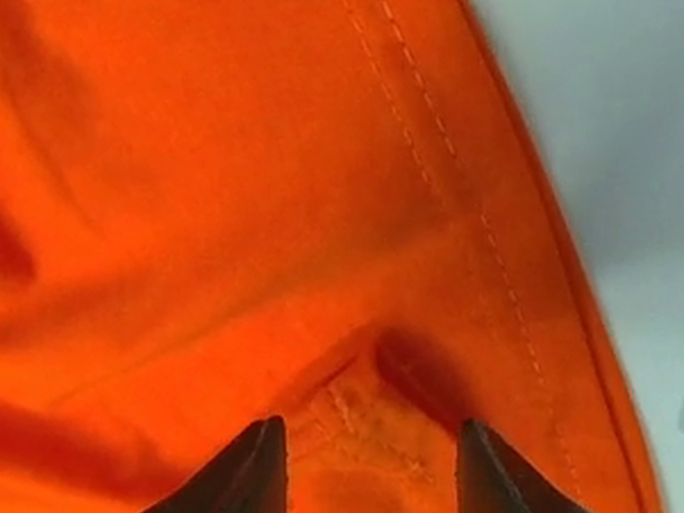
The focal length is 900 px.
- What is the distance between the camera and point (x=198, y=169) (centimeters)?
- Around 16.9 centimeters.
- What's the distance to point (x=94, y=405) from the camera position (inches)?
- Around 8.2 inches.
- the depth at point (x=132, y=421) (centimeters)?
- Around 20.9 centimeters.
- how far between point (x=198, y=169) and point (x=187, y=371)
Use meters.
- Around 0.049 meters.
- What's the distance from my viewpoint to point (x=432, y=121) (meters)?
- Around 0.150 meters.
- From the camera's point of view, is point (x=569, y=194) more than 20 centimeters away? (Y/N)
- N.
